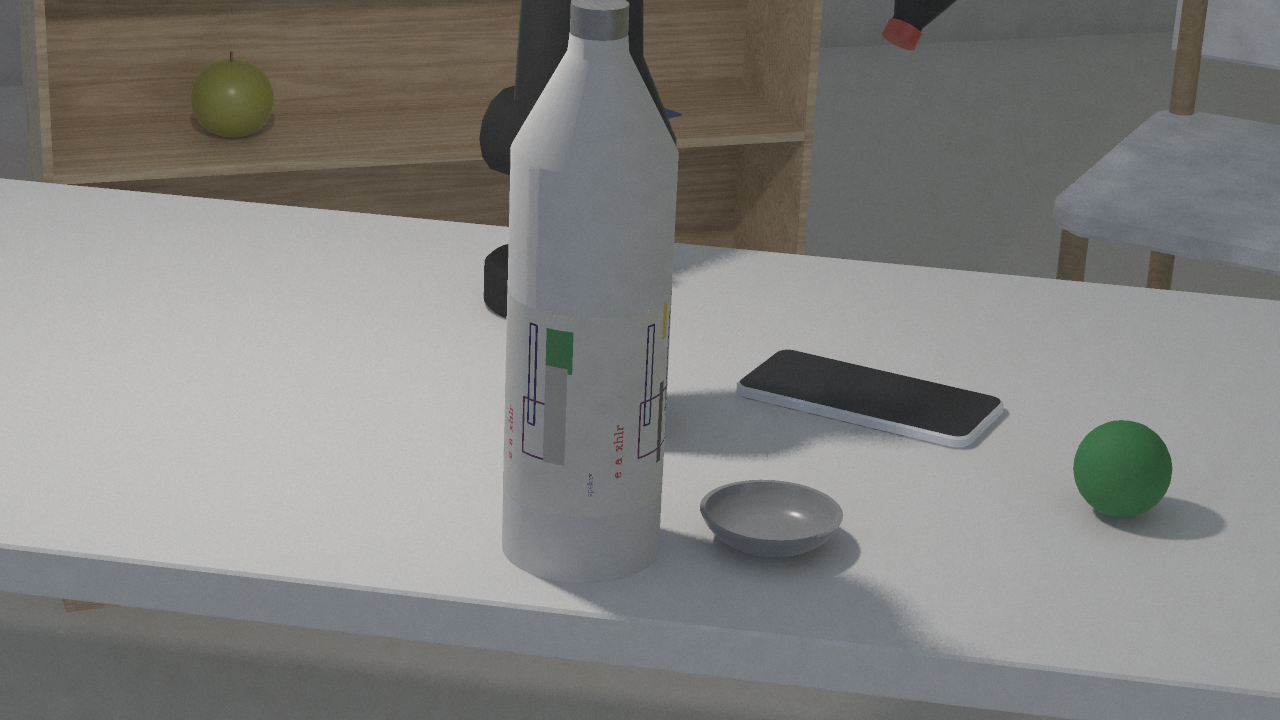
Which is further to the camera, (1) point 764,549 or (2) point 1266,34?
(2) point 1266,34

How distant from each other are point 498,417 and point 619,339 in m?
0.268

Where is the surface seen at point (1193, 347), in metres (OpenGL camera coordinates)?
(0.382, 0.009, -1.700)

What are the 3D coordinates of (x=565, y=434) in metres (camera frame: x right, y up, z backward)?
(-0.039, -0.039, -1.307)

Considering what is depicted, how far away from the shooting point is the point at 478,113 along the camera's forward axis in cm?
261.9

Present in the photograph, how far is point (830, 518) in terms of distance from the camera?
1.395 meters

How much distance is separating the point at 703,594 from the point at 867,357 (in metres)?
0.368

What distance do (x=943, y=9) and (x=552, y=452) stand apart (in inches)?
32.57

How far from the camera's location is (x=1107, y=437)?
1.422m

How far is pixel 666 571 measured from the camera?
135.7 centimetres

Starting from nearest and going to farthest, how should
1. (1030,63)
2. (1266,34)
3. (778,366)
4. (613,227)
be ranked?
(613,227) → (778,366) → (1266,34) → (1030,63)

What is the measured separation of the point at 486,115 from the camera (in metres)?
1.670

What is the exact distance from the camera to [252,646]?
250.0 cm

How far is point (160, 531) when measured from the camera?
137.6 centimetres

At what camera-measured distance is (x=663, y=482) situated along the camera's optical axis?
1.463m

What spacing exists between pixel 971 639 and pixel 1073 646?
53 millimetres

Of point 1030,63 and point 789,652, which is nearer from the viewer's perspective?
point 789,652
